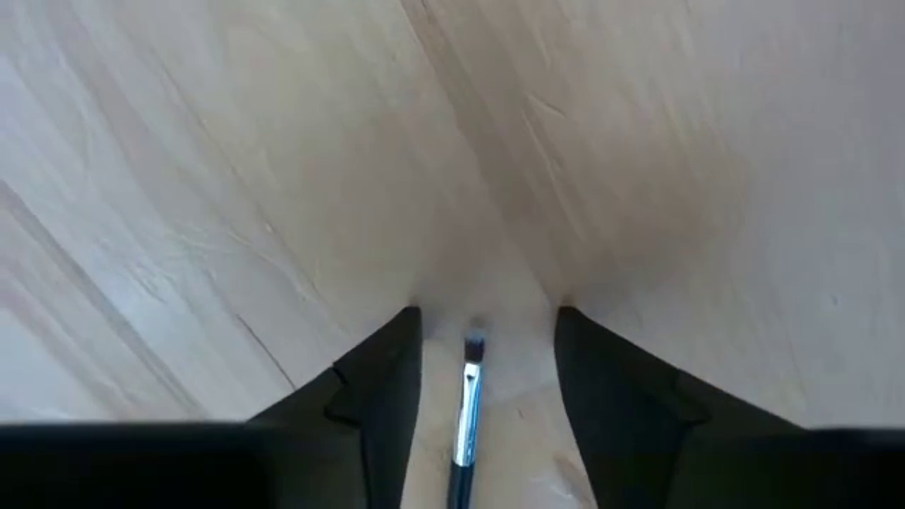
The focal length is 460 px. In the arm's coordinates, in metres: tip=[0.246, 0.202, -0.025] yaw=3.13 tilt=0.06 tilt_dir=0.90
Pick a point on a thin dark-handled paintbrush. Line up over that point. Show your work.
Thin dark-handled paintbrush: pixel (467, 412)
Spot straight below the gripper: (494, 328)
Gap right in the picture ≈ -0.006 m
Gap up in the picture ≈ -0.013 m
Picture right, in the arm's axes = (cos(yaw), sin(yaw)) = (cos(3.13), sin(3.13)) = (-1.000, 0.012)
Picture up, in the arm's axes = (-sin(yaw), cos(yaw)) = (-0.012, -1.000)
Move = gap right × picture right + gap up × picture up = -0.006 × (-1.000, 0.012) + (-0.013) × (-0.012, -1.000) = (0.006, 0.013) m
Target = tip + move = (0.246, 0.202) + (0.006, 0.013) = (0.252, 0.215) m
Distance to move = √(0.006² + 0.013²) = 0.014 m
Lined up to begin with (within 0.02 m)? 0.014 < 0.02, so yes
